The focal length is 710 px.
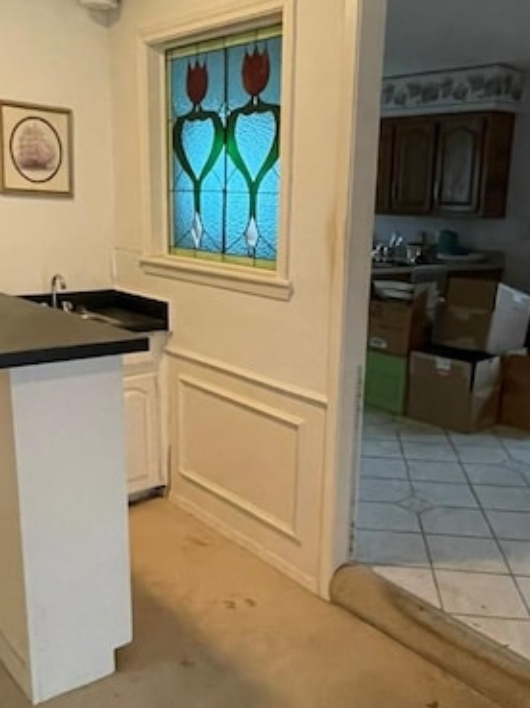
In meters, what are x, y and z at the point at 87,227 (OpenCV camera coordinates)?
(-0.83, -0.59, 3.40)

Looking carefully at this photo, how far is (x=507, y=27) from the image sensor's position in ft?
13.6

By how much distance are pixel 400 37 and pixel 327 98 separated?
2663 mm

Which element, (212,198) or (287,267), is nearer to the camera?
(287,267)

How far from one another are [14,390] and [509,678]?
1.63m

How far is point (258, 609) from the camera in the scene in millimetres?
2487

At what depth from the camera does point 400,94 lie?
19.8 ft

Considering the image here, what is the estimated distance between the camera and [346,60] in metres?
2.20

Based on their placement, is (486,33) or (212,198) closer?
(212,198)

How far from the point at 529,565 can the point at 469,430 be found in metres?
1.63

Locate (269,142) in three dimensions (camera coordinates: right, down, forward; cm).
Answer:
(2, -78, 267)

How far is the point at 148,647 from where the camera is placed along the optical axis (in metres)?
2.27

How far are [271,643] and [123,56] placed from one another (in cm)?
254

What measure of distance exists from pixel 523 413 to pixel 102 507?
3.16 meters

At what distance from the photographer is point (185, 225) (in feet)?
10.5

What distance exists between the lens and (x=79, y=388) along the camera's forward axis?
1917 millimetres

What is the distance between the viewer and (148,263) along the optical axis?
329 centimetres

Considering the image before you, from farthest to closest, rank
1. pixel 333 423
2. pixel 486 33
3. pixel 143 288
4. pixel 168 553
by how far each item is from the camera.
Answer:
pixel 486 33
pixel 143 288
pixel 168 553
pixel 333 423

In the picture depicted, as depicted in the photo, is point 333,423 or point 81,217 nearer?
point 333,423

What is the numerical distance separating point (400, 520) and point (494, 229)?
3.49 m

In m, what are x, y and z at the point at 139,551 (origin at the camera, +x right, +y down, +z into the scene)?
(-0.50, 0.81, 2.86)

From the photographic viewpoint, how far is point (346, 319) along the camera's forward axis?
92.8 inches

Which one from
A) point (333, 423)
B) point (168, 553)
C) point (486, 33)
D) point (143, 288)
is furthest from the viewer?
point (486, 33)
